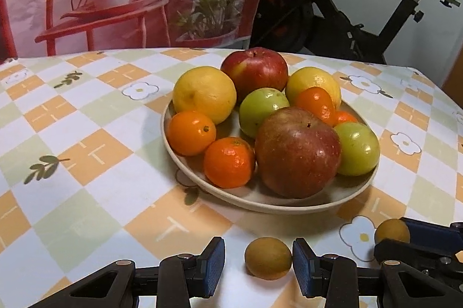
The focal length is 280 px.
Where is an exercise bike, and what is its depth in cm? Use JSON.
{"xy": [286, 23], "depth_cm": 118.3}
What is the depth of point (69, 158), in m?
0.211
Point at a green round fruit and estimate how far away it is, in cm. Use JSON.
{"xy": [359, 143], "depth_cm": 21.0}
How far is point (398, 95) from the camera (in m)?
0.401
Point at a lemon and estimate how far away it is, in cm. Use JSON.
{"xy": [205, 90], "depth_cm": 21.7}
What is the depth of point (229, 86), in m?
0.235
